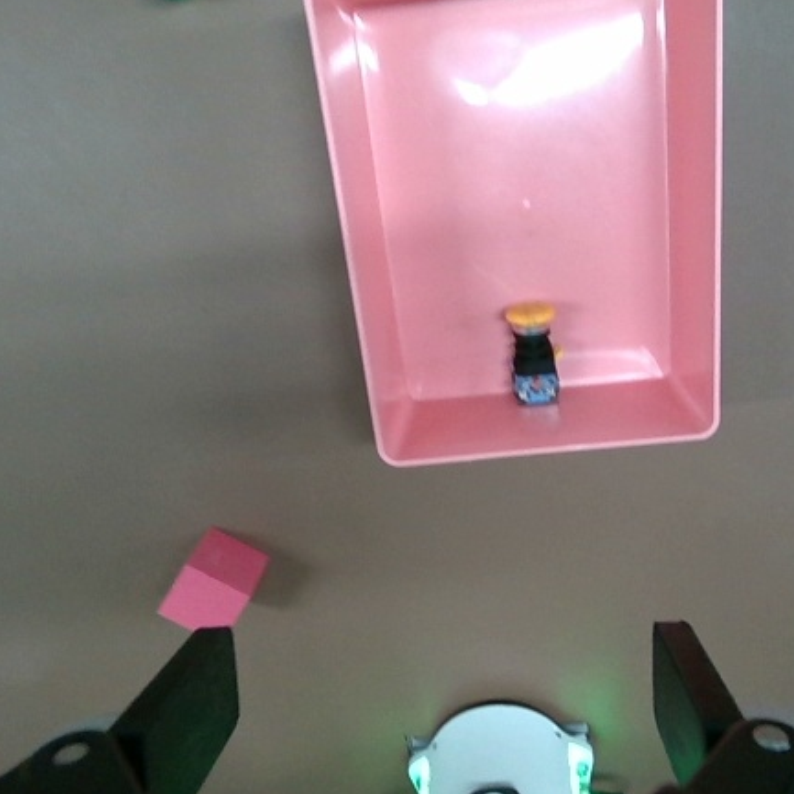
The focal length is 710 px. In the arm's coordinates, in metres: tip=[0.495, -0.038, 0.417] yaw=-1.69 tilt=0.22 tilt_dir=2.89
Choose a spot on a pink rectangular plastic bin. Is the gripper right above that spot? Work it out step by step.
Pink rectangular plastic bin: pixel (521, 87)
Spot straight below the gripper: (487, 277)
Error right in the picture ≈ 0.026 m
Error up in the picture ≈ 0.139 m
Picture right, in the arm's axes = (cos(yaw), sin(yaw)) = (cos(-1.69), sin(-1.69)) = (-0.119, -0.993)
Picture up, in the arm's axes = (-sin(yaw), cos(yaw)) = (0.993, -0.119)
Move = error right · picture right + error up · picture up = 0.026 · (-0.119, -0.993) + 0.139 · (0.993, -0.119) = (0.135, -0.042) m
New position = tip + move = (0.495, -0.038) + (0.135, -0.042) = (0.630, -0.080) m
Distance to move = √(0.135² + (-0.042)²) = 0.141 m
Lined up (within 0.02 m)? 0.141 ≥ 0.02, so no
